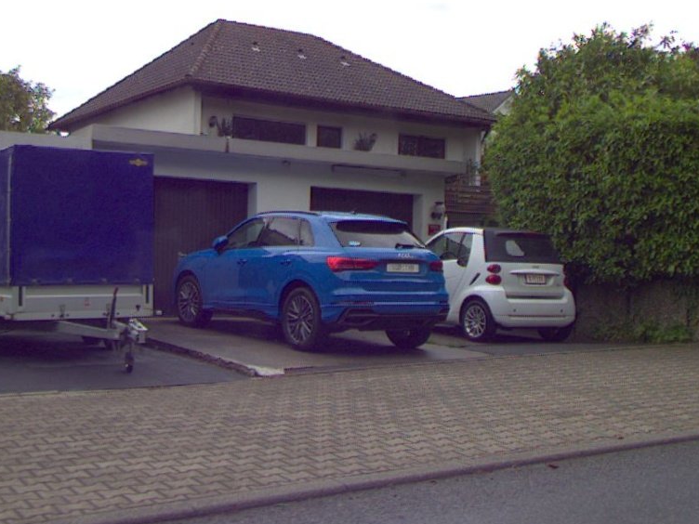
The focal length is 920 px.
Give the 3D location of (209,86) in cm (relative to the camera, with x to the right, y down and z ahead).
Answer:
(-401, -481, 2565)

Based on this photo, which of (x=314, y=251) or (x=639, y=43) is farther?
(x=639, y=43)

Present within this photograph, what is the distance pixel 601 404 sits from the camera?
780 cm

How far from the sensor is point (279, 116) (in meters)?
31.2

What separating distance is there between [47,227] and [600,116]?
828cm

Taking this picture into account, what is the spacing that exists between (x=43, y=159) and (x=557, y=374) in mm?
5452

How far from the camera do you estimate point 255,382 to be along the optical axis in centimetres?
818

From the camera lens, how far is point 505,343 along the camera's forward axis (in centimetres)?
1139

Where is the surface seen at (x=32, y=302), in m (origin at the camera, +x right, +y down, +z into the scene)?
(-3.19, 0.40, 8.90)

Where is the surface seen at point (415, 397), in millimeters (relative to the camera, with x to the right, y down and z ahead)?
(510, 1068, 7750)

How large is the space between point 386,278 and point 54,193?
12.3 ft

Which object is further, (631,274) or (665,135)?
(631,274)

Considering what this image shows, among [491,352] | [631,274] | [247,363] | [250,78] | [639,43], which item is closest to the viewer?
[247,363]

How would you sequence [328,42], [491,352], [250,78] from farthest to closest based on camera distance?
[328,42] > [250,78] > [491,352]

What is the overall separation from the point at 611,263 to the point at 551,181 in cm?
144

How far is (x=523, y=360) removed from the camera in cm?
996

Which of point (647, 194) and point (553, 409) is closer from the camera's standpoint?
point (553, 409)

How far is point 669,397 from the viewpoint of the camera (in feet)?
27.2

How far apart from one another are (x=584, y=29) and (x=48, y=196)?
32.4 feet

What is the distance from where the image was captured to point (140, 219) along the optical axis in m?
9.66

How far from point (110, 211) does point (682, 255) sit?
25.7 ft

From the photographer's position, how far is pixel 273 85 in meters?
25.6

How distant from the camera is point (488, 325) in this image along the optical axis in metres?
12.9
